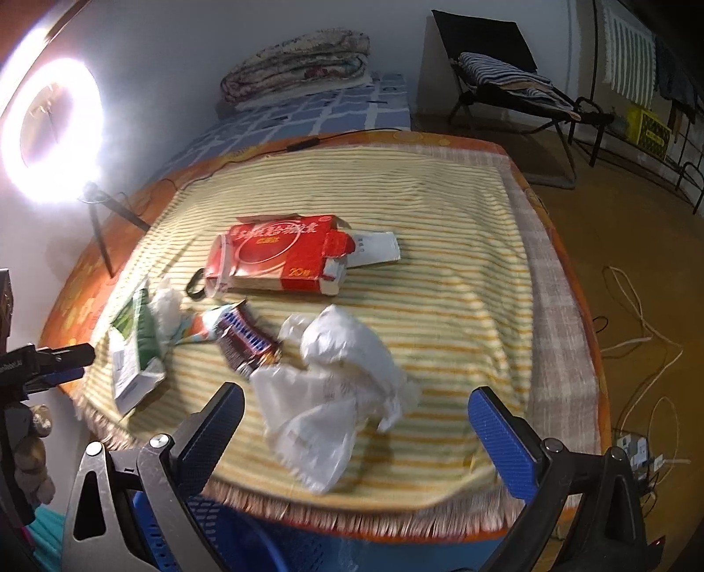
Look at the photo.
Question: For my depth test, please say which of the point at (506, 423) and the point at (422, 324) is the farther object.
Answer: point at (422, 324)

Question: distance the point at (502, 112) and the point at (436, 276)
Report lengths in cm.
Answer: 185.4

Question: Check which of the point at (309, 526) and the point at (502, 112) is farther from the camera.
Answer: point at (502, 112)

Question: What's the depth of the point at (474, 184) in this frame, in cm?
Answer: 32.8

Question: What's the z-distance of the point at (436, 276) from the camera, in cm?
Answer: 24.9

Question: How far back from the lens is the point at (493, 507), in cm?
Answer: 13.8

Question: Measure the straight-line distance from the point at (422, 324) to the point at (493, 507). Report lengths in cm.
Answer: 16.4

